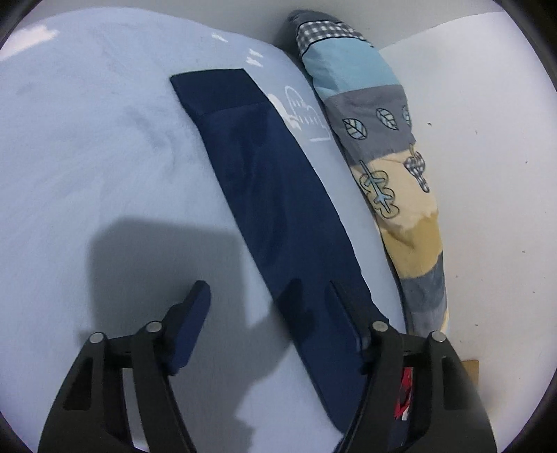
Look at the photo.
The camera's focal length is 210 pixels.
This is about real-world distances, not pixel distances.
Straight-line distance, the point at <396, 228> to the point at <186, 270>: 16 inches.
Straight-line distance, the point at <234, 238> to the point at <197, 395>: 5 inches.
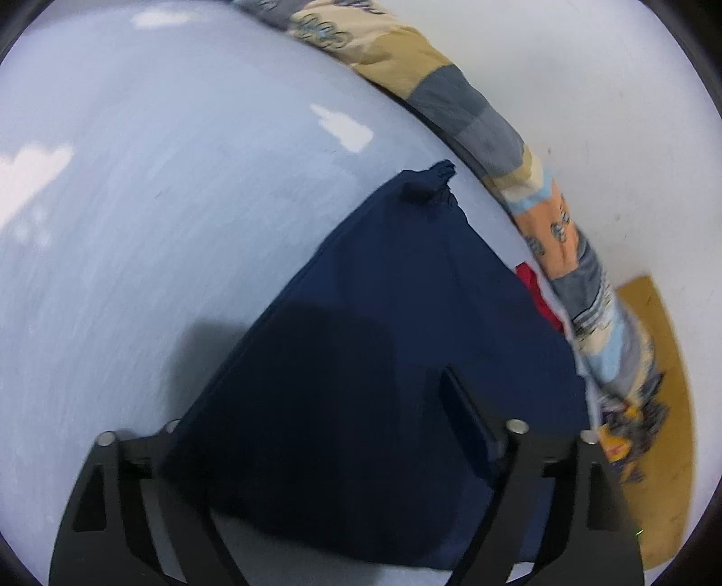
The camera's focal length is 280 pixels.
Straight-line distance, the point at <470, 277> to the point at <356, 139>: 7 inches.
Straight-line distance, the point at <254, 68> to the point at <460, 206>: 13 inches.
